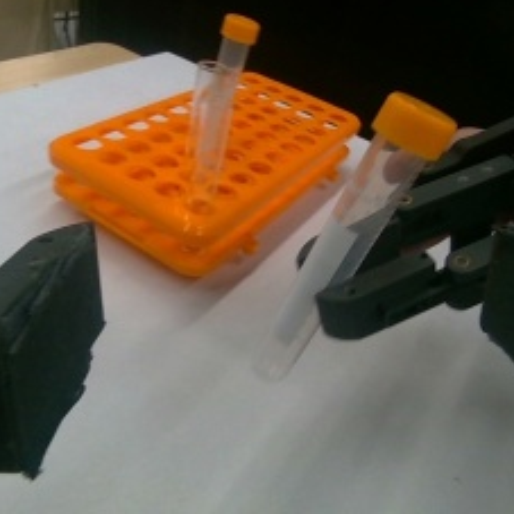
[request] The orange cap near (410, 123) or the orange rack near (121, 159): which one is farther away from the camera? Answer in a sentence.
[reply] Of the orange cap near (410, 123) and the orange rack near (121, 159), the one with the larger depth is the orange rack.
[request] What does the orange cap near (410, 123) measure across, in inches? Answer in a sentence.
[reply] To fit around the orange cap near (410, 123), the fingers should spread 0.5 inches.
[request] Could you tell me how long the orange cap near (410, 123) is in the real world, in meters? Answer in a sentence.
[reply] The longest measurement of the orange cap near (410, 123) is around 0.020 meters.
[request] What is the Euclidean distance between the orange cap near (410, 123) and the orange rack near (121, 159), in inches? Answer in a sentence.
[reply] Taking depth into account, the orange cap near (410, 123) and the orange rack near (121, 159) are 8.4 inches apart.
